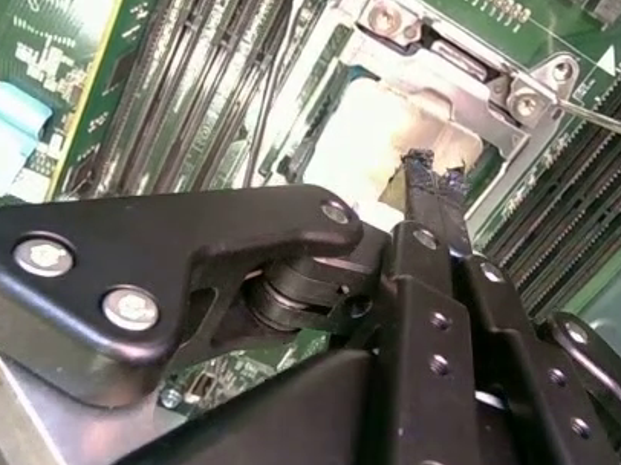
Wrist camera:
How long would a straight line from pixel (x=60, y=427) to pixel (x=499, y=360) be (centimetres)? approx. 6.4 centimeters
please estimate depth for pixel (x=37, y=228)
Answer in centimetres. approx. 7.7 centimeters
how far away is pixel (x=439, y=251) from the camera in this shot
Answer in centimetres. approx. 12.2 centimeters
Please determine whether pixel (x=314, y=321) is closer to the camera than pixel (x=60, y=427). no
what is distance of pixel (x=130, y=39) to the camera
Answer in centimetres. approx. 15.7 centimeters
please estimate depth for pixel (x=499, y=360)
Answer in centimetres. approx. 9.6 centimeters
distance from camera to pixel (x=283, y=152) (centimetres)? approx. 18.3 centimeters
